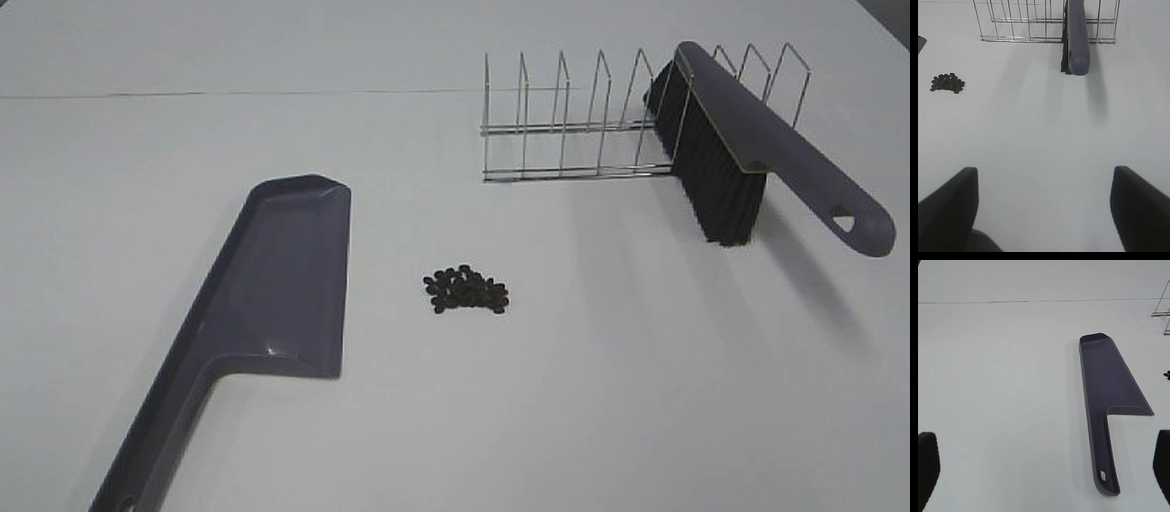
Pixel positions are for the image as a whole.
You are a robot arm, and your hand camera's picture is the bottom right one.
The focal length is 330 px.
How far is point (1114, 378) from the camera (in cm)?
46.1
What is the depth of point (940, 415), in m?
0.403
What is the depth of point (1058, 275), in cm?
63.4
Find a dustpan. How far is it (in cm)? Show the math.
Position in the image: (1107, 377)
Edges: (1086, 417), (1151, 409)
Size in the image = sqrt((1151 - 1086)**2 + (417 - 409)**2) = 65 px
Physical size ~ 8.7 cm
Depth = focal length * physical size / size in the image = 330 * 8.7 / 65 = 44.2 cm
